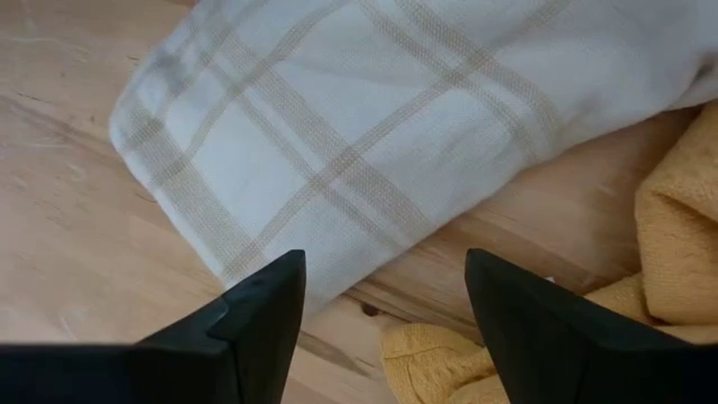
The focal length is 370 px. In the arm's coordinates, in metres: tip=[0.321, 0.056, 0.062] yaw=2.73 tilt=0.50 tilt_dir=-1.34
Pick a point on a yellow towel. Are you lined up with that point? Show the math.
Yellow towel: pixel (438, 365)
Spot straight below the gripper: (418, 247)
Error right in the image ≈ 0.009 m
Error up in the image ≈ -0.051 m
Image right, in the arm's axes = (cos(yaw), sin(yaw)) = (cos(2.73), sin(2.73)) = (-0.916, 0.400)
Image up, in the arm's axes = (-sin(yaw), cos(yaw)) = (-0.400, -0.916)
Move = error right * image right + error up * image up = 0.009 * (-0.916, 0.400) + (-0.051) * (-0.400, -0.916) = (0.012, 0.050) m
Target = tip + move = (0.321, 0.056) + (0.012, 0.050) = (0.333, 0.106) m
Length of the move = sqrt(0.012^2 + 0.050^2) = 0.051 m
Lined up (within 0.02 m)? 0.051 >= 0.02, so no
